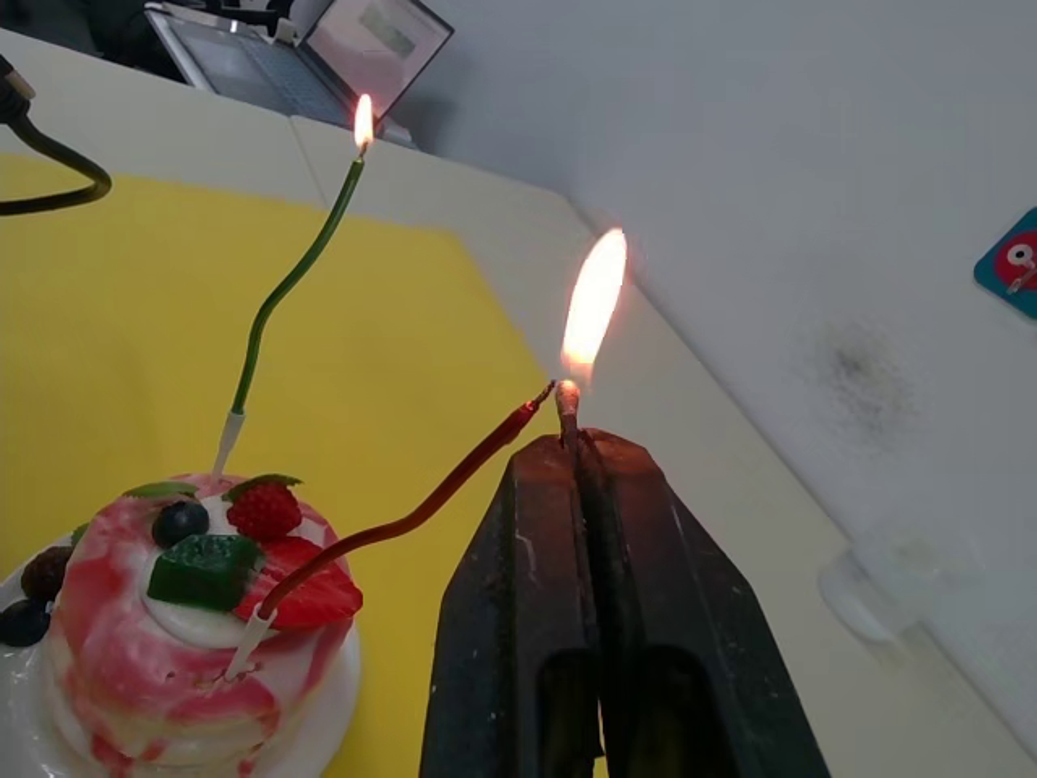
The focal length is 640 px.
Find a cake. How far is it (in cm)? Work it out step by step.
Pixel: (141, 697)
Edge pixels: (49, 626), (350, 626)
Apparent size = 350 − 49 = 301 px
Actual size ≈ 8.2 cm
Distance from the camera = focal length × actual size / apparent size = 640 × 8.2 / 301 = 17.4 cm
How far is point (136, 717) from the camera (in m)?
0.163
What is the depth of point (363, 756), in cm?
22.9
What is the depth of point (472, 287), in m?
0.537
